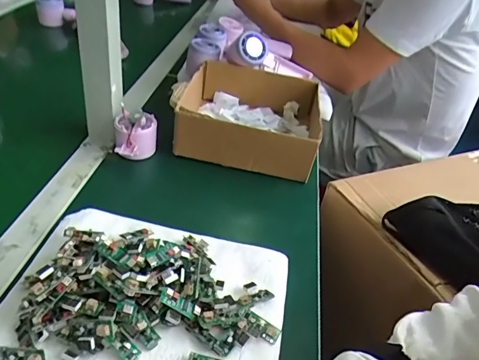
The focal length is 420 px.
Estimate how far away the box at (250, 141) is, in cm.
66.3
